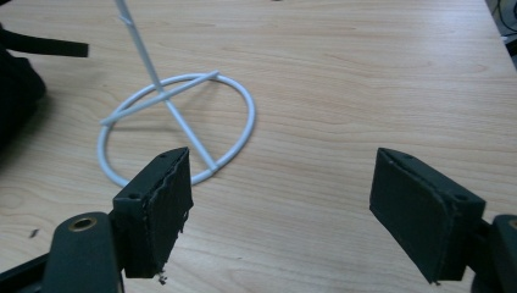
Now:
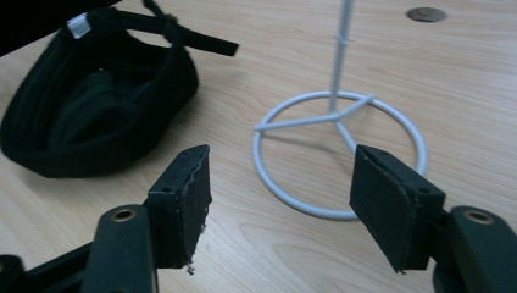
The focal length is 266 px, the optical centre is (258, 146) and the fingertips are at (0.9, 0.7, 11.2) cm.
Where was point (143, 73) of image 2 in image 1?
out of view
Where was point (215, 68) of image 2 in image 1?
[75, 73]
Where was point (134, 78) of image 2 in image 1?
out of view
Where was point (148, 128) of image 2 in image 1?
out of view
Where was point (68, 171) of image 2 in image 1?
out of view
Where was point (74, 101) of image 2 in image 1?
out of view
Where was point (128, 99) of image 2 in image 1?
out of view
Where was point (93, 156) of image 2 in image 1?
out of view
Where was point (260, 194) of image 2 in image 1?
[100, 185]
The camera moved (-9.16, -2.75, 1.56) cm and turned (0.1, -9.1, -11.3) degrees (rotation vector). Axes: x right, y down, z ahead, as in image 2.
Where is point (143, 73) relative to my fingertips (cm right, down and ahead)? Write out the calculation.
In image 1: out of view, so can't triangulate
Depth by eye ≈ 31.2 cm
Right of the camera = (x - centre x) × depth / focal length = (143 - 258) × 31.2 / 266 = -13.5 cm
Down from the camera = (y - centre y) × depth / focal length = (73 - 146) × 31.2 / 266 = -8.6 cm
From the fingertips = (right, down, depth) - fingertips = (-13.5, -8.6, 31.2) - (0.9, 0.7, 11.2) = (-14.4, -9.3, 20.0) cm
Between the fingers? no
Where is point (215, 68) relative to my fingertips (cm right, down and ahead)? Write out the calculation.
In image 1: (75, 73)
Lens distortion: small
Corrected for the turn = (75, 73) rotated by (-0.1, 9.1, 11.3) degrees = (147, 52)
Shift in x = 147 - 215 = -68 px
Pixels from centre = 147 - 258 = -111 px
Depth = (focal length × move right - pixels from centre × move ahead) / shift = (266 × (-9.16) - (-111) × 1.56) / (-68) = (-2436.56 - (-173.16)) / (-68) = -2263.4 / (-68) = 33.3 cm
Right of the camera = (x - centre x) × depth / focal length = (215 - 258) × 33.3 / 266 = -5.4 cm
Down from the camera = (y - centre y) × depth / focal length = (68 - 146) × 33.3 / 266 = -9.8 cm
From the fingertips = (right, down, depth) - fingertips = (-5.4, -9.8, 33.3) - (0.9, 0.7, 11.2) = (-6.3, -10.5, 22.1) cm
Between the fingers? no
